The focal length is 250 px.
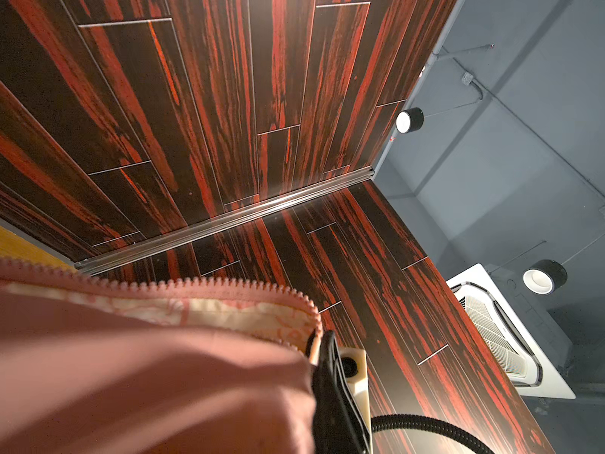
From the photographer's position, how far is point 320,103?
597 mm

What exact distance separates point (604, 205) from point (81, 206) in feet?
9.506

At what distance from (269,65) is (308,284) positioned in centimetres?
51.7

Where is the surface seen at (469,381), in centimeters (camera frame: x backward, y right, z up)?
(-66.5, 44.7, -38.8)

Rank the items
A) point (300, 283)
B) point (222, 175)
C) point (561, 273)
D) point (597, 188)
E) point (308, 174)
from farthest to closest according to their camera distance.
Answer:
1. point (597, 188)
2. point (561, 273)
3. point (308, 174)
4. point (300, 283)
5. point (222, 175)

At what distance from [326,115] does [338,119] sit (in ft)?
0.157

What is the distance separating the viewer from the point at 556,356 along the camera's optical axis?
1706mm

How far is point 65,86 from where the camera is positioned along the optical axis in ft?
1.217

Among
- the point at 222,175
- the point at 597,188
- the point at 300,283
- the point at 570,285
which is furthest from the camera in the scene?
the point at 570,285

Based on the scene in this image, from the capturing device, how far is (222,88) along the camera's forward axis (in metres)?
0.470

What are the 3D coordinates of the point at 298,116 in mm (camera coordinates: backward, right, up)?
(-601, -7, 241)

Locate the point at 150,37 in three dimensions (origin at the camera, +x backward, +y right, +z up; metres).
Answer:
(-0.368, -0.213, 0.248)

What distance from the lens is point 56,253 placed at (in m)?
0.608

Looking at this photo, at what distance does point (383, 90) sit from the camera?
0.652 meters

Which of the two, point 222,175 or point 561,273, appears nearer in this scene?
point 222,175

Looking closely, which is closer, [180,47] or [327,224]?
[180,47]

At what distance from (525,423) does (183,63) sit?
107.0cm

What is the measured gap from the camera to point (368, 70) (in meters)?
0.580

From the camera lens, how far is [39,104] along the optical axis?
0.376 m

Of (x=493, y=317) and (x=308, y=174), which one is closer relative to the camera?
(x=308, y=174)

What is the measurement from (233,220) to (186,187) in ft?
0.643

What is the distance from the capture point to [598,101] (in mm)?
1688

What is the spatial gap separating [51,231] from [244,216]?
0.439 m
